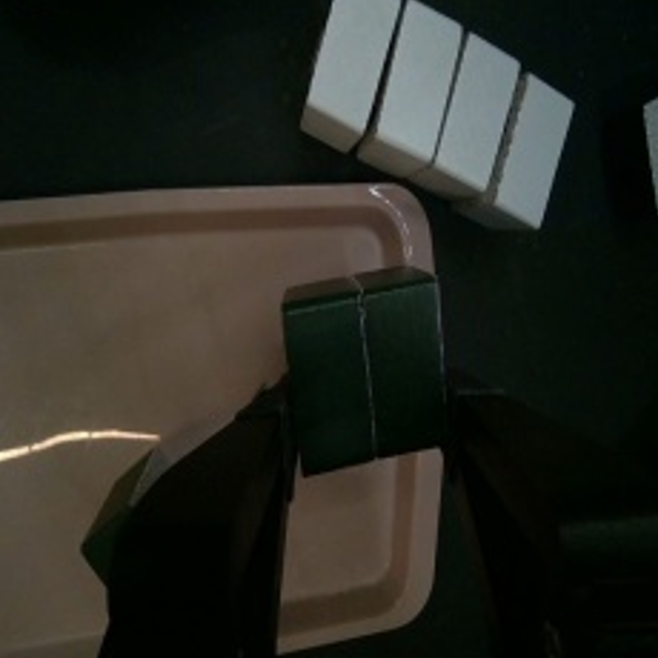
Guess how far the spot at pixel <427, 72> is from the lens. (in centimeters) I'd estimate 15.5 cm.
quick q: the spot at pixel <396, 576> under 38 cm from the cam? Yes.
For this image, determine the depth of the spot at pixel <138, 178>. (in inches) That's 6.9 in.
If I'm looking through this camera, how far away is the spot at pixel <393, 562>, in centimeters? The camera is 20.8 cm from the spot at pixel <393, 562>.
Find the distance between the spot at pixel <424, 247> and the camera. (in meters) Approximately 0.187 m.
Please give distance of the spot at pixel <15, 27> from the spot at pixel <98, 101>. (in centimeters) Roughly 3.2 cm in a straight line.
